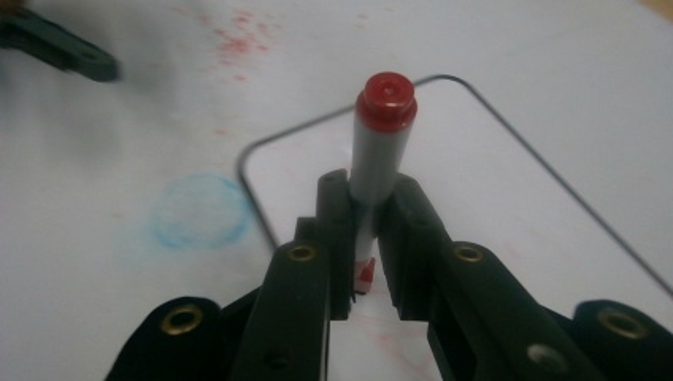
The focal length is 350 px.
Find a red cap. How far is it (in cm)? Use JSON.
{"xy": [386, 107], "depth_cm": 6.7}
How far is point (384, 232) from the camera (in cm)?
9.5
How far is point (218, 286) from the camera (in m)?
0.16
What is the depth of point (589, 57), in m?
0.26
